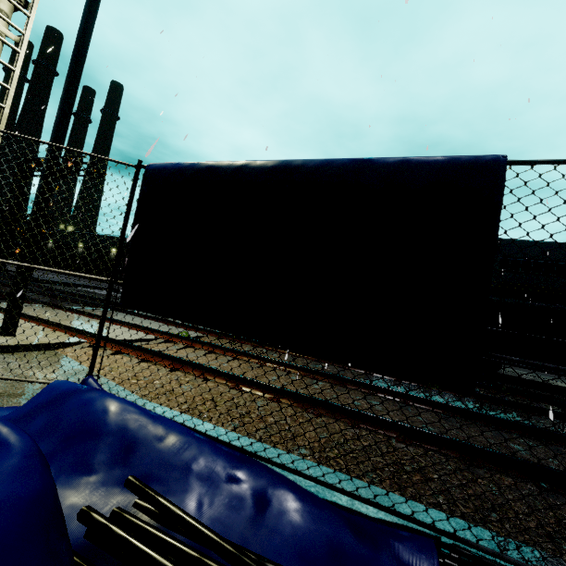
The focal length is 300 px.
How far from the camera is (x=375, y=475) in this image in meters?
3.12

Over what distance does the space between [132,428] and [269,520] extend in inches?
53.8

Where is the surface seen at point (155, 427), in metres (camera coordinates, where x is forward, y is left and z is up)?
(2.64, 1.11, -1.26)

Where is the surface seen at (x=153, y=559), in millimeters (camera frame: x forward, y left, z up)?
(1557, 669, -1426)

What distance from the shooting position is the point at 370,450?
355 centimetres

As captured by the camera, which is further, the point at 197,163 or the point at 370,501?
the point at 197,163

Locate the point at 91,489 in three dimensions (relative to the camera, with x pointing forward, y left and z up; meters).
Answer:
(2.18, 1.38, -1.48)

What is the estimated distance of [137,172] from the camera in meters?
4.02

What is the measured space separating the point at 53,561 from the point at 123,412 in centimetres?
148

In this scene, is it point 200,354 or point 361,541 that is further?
point 200,354

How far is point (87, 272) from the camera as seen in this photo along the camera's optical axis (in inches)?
2146

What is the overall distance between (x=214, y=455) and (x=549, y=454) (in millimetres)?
5140

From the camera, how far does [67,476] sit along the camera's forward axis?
2250 mm

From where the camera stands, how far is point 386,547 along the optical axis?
202cm

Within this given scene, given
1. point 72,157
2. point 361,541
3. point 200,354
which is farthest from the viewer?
point 72,157

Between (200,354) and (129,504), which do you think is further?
(200,354)

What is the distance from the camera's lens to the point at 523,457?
4142 millimetres

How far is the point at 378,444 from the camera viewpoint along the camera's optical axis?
12.1ft

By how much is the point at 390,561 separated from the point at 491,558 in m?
1.08

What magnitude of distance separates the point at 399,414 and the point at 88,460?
4556 mm

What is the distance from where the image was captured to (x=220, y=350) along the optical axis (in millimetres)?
7635

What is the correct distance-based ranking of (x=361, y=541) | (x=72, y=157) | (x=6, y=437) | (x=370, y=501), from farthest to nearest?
1. (x=72, y=157)
2. (x=370, y=501)
3. (x=361, y=541)
4. (x=6, y=437)

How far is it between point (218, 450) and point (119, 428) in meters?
0.88
